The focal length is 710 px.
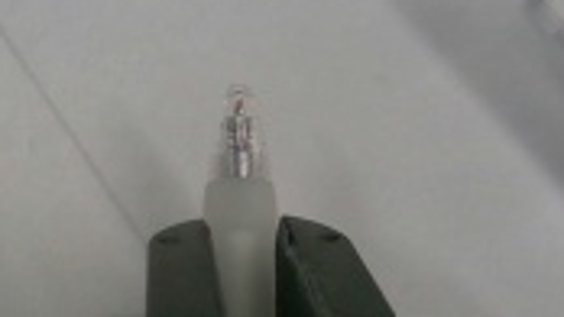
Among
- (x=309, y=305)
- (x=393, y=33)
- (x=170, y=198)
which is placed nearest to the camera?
(x=309, y=305)

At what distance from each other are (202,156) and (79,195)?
0.088ft

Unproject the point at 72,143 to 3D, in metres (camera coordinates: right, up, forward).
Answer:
(-0.044, 0.003, 0.145)

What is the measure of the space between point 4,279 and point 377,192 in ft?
0.256

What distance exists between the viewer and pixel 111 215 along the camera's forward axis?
0.460 feet

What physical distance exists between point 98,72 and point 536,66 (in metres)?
0.095

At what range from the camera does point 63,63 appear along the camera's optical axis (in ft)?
0.496

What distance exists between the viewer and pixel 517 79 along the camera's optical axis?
164 millimetres

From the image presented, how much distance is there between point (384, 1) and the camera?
0.550 feet

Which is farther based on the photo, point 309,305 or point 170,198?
point 170,198

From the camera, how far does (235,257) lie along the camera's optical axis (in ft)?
0.327

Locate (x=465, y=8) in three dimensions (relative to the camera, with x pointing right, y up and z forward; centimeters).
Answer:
(4.0, 3.3, 17.0)

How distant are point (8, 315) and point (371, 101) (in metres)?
0.088

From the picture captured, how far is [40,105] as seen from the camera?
14.7 centimetres

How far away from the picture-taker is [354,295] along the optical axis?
0.275 feet

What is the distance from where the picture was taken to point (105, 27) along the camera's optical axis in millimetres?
156

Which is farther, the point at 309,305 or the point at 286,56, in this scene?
the point at 286,56
